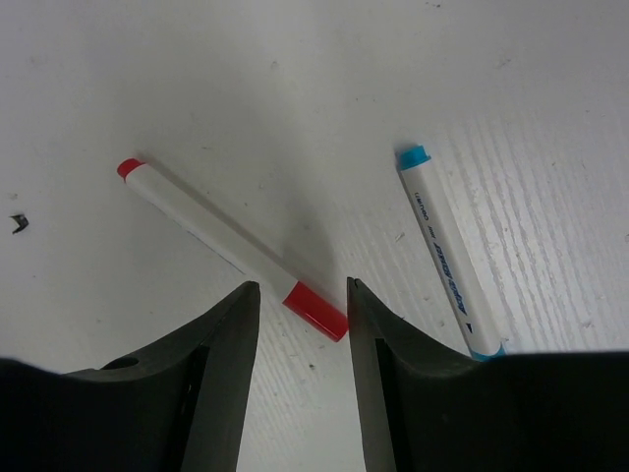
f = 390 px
is the spot at [603, 223] behind the spot at [482, 424] depth-wise
True or false?
Answer:
true
is the spot at [79, 325] behind the blue-white pen at [446, 252] depth-wise
True or false?
Answer:
true
What's the range from the camera to the thin red-white pen at [221, 241]? A rough figure will do.
Answer:
17 centimetres
Compute the depth of the spot at [149, 94] in camera coordinates. A rough figure will do.
Answer:
17 centimetres
From this vantage point, how far off is the spot at [329, 374]? A rough figure will do.
Answer:
18 centimetres
